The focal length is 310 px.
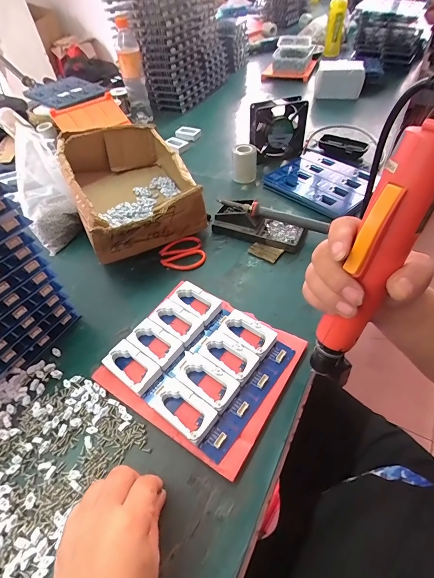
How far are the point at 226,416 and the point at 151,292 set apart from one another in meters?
0.232

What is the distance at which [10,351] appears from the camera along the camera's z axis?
40.5cm

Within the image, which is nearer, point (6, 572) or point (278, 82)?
point (6, 572)

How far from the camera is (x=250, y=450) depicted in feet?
1.083

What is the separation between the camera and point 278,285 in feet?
1.593

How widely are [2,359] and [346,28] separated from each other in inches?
65.67

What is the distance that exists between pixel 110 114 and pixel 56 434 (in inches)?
30.83

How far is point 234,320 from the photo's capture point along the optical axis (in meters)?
0.418

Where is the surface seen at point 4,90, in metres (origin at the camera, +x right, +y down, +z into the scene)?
(-1.258, -1.180, 1.864)

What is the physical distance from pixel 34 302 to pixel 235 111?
0.982 metres

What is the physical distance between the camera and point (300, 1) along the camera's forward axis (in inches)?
74.40

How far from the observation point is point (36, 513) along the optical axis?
0.310 meters

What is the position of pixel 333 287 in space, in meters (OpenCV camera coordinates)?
(0.093, -0.001, 0.248)

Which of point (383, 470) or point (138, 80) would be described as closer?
point (383, 470)

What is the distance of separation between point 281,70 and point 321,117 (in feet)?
0.771

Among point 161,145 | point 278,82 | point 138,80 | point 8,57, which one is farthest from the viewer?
point 8,57

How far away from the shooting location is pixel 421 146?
18.4 centimetres

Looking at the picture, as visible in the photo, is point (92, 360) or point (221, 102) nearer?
point (92, 360)

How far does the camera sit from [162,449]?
34.3cm

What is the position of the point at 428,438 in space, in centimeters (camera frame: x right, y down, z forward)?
(68.8, 48.8, 100.9)

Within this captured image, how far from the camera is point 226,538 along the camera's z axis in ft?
0.955

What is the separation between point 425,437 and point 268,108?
1098 mm

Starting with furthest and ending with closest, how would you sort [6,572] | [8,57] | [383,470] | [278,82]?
[8,57], [278,82], [383,470], [6,572]
